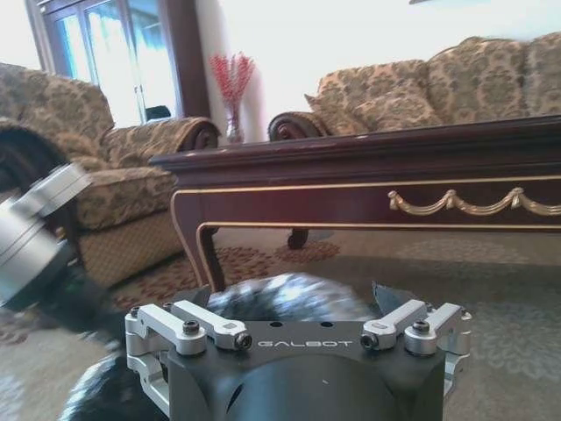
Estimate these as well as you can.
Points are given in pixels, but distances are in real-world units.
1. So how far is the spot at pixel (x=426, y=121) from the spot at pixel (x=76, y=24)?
It's about 322.3 centimeters.
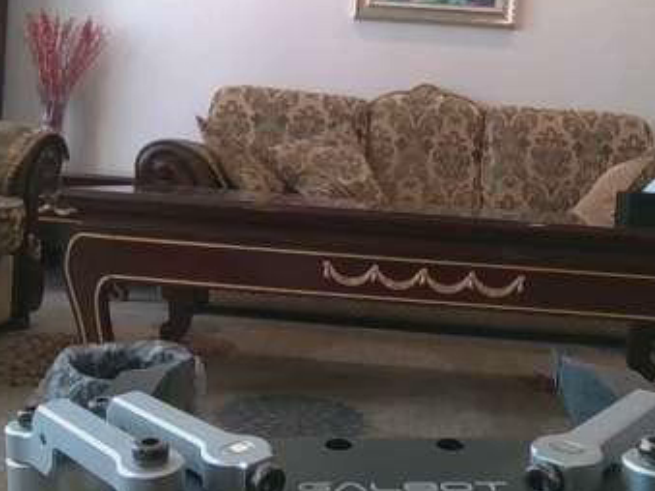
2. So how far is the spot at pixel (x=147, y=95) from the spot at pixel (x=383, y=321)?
It's about 180.5 centimeters.
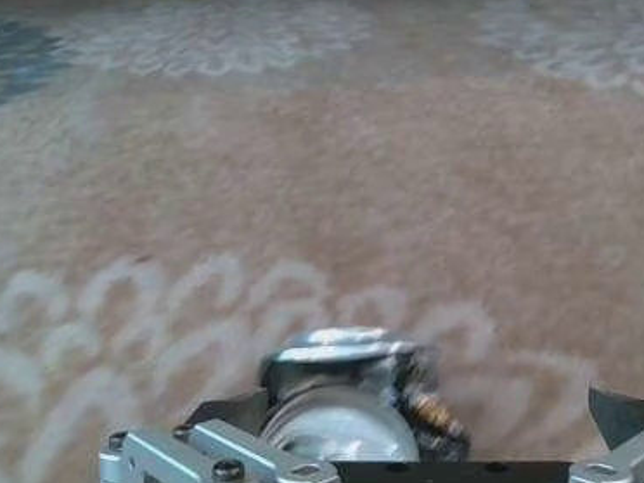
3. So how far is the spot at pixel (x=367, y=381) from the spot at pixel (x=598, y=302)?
It's about 15.7 centimeters.
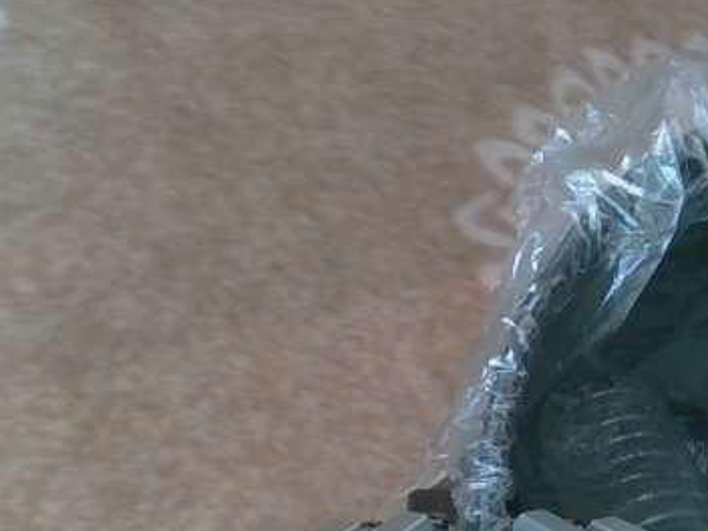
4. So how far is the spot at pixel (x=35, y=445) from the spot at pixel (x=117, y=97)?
It's about 23.6 centimeters.
